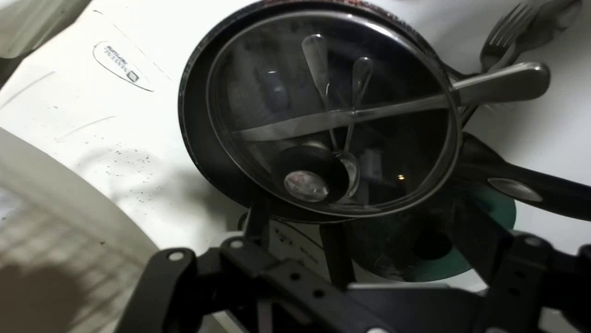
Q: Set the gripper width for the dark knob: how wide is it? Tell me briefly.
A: The dark knob: about 5 cm.
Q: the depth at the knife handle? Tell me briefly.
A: Close to 20 cm.
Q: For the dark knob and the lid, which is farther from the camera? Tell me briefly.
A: The lid, by depth.
